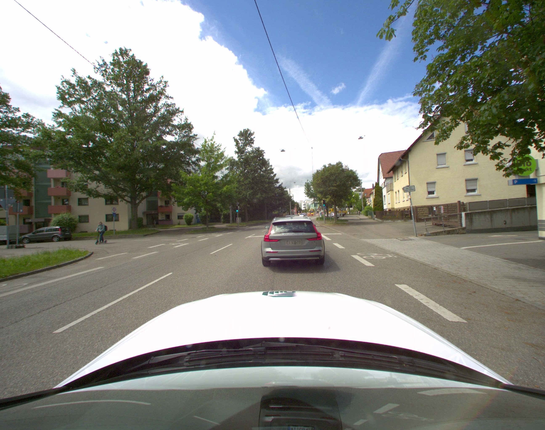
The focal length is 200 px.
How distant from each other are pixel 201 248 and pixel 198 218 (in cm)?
3514

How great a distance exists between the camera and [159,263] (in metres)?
7.59

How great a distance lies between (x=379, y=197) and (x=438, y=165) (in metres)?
18.0

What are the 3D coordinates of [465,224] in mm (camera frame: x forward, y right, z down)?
(12192, 11313, 628)

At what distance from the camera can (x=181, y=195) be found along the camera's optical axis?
22.9 meters

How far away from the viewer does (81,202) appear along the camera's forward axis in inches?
1283

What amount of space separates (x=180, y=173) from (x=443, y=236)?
24687 millimetres

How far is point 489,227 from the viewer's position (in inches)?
491

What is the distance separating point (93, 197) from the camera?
1084 inches

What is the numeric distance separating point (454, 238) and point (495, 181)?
16300 millimetres

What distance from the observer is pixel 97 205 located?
3262 cm

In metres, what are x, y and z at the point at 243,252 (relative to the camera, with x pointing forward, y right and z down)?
(8.74, -1.40, 1.63)

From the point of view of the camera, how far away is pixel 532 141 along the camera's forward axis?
198 inches

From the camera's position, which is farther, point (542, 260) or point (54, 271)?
point (54, 271)

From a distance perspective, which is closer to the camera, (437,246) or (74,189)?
(437,246)

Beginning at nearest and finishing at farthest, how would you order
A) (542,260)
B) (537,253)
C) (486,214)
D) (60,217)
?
(542,260) < (537,253) < (486,214) < (60,217)

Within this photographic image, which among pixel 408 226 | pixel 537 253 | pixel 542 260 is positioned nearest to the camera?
pixel 542 260

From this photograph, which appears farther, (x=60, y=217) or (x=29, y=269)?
(x=60, y=217)

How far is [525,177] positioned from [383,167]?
32974 millimetres

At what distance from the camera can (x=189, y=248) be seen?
1106 cm

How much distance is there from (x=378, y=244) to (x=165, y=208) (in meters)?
39.8

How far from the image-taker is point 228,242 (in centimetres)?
1278

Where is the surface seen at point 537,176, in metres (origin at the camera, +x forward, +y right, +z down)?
(9.42, 12.05, -1.72)
